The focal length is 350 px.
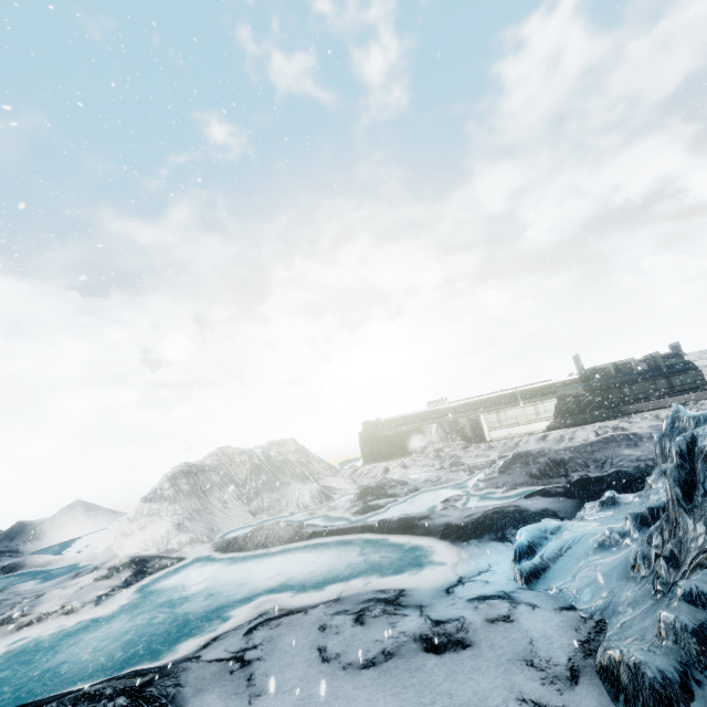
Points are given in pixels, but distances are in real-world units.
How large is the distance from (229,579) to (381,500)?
427 inches

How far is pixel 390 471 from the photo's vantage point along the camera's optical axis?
34.0 m

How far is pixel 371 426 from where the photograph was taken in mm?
43500

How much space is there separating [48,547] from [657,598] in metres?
49.4

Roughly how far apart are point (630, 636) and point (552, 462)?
15254 mm

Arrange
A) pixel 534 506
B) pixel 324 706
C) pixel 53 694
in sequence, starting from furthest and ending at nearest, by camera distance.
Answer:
pixel 534 506, pixel 53 694, pixel 324 706

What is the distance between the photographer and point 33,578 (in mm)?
23312

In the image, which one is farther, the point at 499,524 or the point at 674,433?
the point at 499,524

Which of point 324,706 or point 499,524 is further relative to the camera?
point 499,524

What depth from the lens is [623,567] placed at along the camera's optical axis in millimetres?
7098

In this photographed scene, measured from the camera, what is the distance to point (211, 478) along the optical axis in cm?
2934

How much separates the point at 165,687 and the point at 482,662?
631 centimetres

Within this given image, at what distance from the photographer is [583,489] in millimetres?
13500

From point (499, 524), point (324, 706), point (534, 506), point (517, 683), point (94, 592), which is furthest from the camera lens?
point (94, 592)

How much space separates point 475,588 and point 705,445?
593 cm

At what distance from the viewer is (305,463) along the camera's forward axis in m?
36.6

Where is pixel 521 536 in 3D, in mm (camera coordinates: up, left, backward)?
(-5220, -4810, -10094)

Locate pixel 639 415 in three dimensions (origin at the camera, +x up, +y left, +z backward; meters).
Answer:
(-5.10, -23.33, -28.88)

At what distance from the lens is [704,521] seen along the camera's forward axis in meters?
5.39

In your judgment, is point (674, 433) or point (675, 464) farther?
point (674, 433)

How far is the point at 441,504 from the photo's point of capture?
18.9 meters

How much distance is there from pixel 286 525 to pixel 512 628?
47.9ft

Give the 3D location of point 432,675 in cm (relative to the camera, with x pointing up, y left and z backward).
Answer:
(-562, -138, -617)
